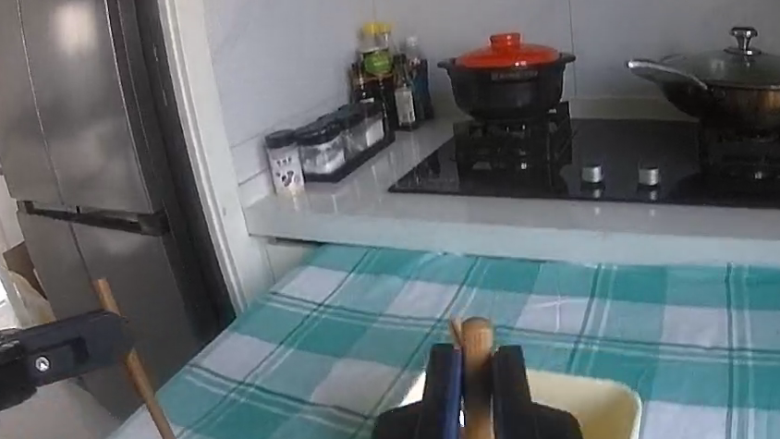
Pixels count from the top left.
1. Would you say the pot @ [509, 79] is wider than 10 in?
no
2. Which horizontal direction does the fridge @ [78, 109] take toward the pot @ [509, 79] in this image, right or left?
right
